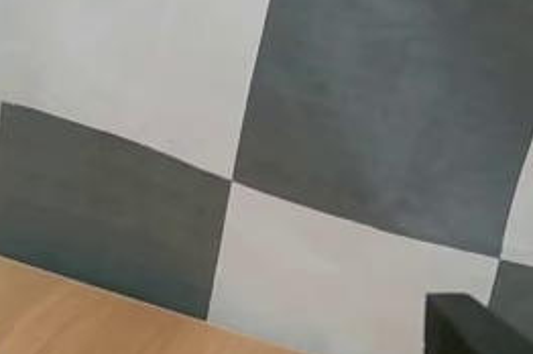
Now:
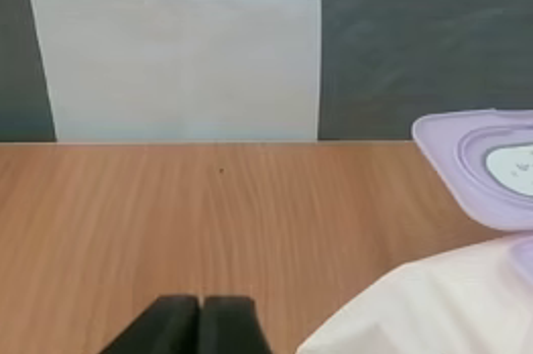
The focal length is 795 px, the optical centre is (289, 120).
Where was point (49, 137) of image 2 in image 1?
[201, 315]
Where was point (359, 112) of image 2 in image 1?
out of view
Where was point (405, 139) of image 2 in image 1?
out of view
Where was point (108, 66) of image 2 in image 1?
[279, 267]
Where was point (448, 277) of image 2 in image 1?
out of view
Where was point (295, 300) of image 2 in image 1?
out of view
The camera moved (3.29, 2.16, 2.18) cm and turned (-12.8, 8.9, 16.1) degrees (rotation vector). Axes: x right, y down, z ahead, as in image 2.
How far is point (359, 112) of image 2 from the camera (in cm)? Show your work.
In image 1: out of view, so can't triangulate
Depth ≈ 45.5 cm
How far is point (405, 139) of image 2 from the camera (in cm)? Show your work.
In image 1: out of view, so can't triangulate
Depth ≈ 46.3 cm
